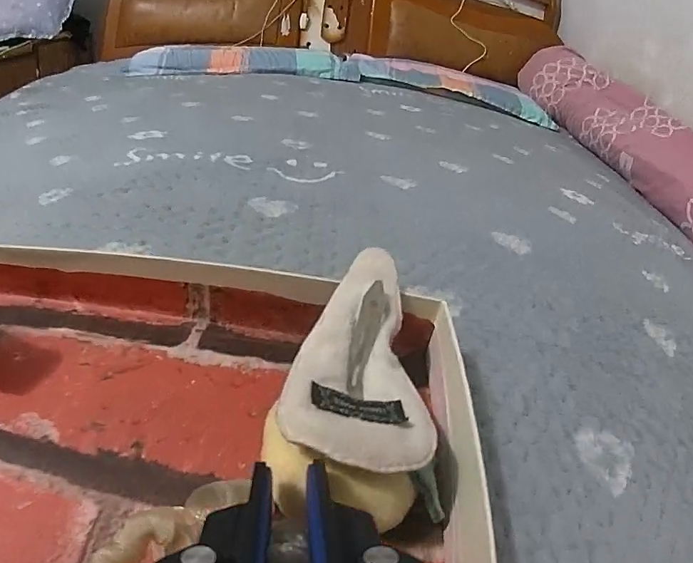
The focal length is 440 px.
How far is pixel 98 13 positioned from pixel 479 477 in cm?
199.9

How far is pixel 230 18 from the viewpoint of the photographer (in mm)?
1362

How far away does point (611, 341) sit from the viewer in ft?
0.870

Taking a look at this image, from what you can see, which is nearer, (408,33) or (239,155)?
(239,155)

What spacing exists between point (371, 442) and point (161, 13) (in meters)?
1.774

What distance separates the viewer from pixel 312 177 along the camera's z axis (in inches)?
16.81

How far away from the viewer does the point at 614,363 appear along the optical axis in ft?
0.801

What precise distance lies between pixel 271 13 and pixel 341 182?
4.338 feet

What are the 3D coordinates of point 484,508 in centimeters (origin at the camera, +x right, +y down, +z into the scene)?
(4.5, 6.7, 11.8)

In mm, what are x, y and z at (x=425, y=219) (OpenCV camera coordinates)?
(69, -54, 375)

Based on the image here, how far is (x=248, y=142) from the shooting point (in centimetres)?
50.9

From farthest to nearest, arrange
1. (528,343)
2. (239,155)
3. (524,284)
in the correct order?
(239,155), (524,284), (528,343)

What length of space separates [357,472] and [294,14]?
5.424ft

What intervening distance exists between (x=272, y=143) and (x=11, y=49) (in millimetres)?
1456

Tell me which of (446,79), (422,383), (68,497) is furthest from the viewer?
(446,79)

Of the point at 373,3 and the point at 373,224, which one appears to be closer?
the point at 373,224

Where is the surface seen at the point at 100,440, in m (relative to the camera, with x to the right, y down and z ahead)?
(-0.096, 0.060, 0.145)

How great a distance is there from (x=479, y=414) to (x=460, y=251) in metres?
0.164

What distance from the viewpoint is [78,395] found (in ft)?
0.525

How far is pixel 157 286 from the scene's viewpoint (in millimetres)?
207

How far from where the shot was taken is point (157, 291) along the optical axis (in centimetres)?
20.8

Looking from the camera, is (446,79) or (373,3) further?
(373,3)

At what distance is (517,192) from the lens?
508 mm
